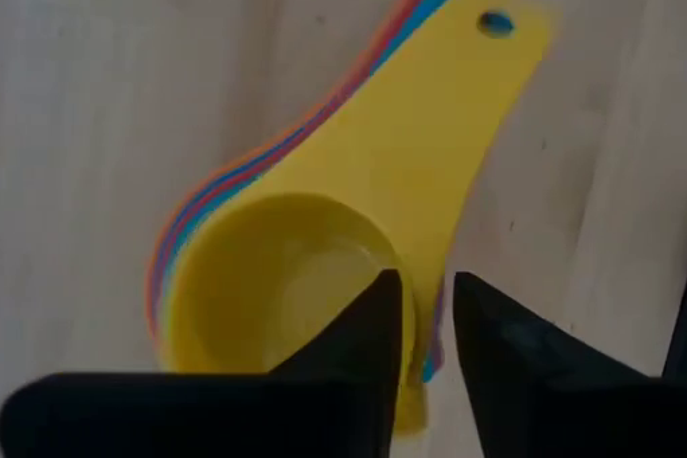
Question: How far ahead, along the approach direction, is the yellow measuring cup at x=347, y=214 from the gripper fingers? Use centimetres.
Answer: Roughly 0.7 cm.

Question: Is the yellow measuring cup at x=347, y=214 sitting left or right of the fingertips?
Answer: Left.

